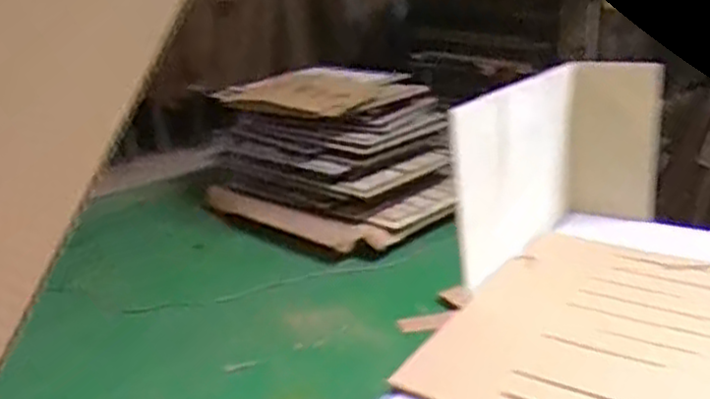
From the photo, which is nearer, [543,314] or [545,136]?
[543,314]

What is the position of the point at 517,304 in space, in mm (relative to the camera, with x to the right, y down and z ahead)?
(306, 197, 1423)

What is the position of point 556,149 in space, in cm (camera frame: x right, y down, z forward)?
(47.9, -11.8, 180.6)

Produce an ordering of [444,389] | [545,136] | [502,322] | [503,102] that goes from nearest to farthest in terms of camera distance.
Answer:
[444,389] → [502,322] → [503,102] → [545,136]

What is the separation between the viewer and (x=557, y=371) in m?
1.260

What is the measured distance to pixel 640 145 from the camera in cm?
182.3

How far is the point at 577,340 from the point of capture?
1.338m

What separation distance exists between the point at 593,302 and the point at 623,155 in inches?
20.43

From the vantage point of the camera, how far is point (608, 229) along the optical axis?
5.992 ft

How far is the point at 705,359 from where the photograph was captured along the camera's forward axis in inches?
50.16

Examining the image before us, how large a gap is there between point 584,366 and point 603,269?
37.5cm

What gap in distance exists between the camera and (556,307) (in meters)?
1.440

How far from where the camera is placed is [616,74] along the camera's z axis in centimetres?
176.7

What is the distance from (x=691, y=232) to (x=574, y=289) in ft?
1.536

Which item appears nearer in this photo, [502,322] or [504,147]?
[502,322]

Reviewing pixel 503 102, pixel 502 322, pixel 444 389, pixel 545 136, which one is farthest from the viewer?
pixel 545 136

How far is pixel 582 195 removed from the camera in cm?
189.3

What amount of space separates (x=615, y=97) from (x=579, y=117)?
3.65 inches

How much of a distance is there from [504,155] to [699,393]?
0.615 meters

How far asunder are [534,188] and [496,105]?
337mm

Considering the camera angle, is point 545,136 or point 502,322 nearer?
point 502,322

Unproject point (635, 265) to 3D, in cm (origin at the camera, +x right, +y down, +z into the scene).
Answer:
(60.3, 14.2, 162.7)

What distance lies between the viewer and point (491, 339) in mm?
1318
